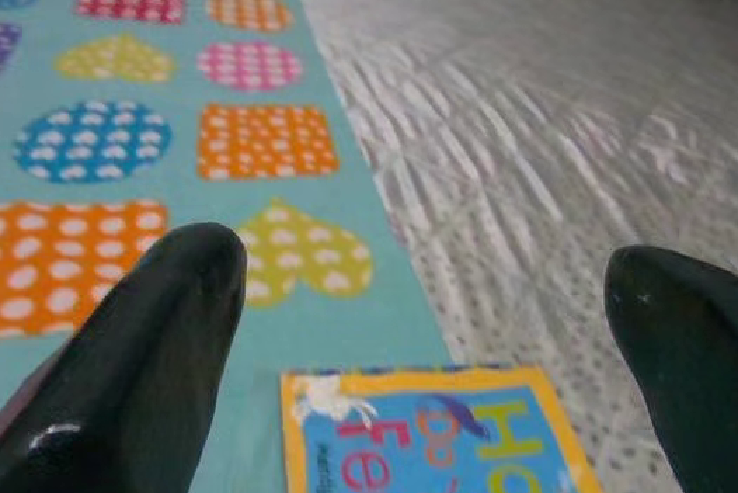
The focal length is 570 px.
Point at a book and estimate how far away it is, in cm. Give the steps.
Pixel: (449, 465)
Endpoints: (286, 466), (589, 466)
Apparent span = 589 - 286 = 303 px
True span ≈ 18.3 cm
Depth = focal length * true span / apparent span = 570 * 18.3 / 303 = 34.4 cm
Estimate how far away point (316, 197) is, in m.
0.517
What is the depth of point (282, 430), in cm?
32.5
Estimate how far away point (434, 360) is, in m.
0.395
